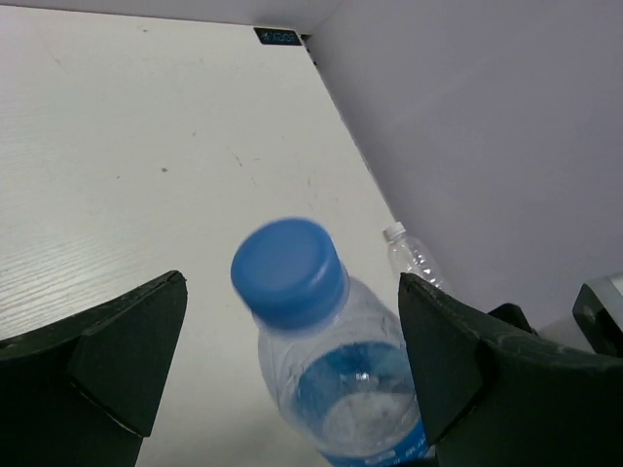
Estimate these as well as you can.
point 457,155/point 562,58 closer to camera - point 562,58
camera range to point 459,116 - 25.4 in
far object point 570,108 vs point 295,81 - point 295,81
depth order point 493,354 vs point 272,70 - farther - point 272,70
